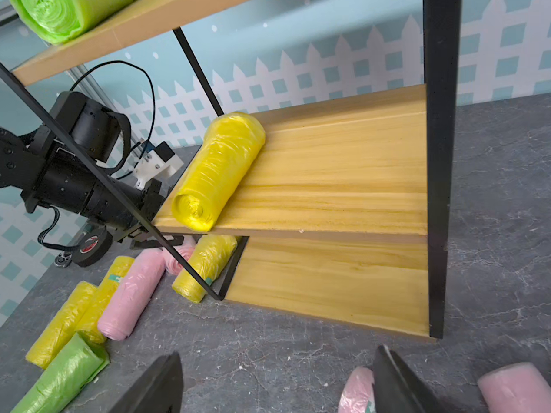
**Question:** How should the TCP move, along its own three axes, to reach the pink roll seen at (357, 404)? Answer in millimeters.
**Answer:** right by 76, down by 180, forward by 104

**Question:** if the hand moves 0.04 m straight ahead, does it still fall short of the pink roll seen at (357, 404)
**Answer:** yes

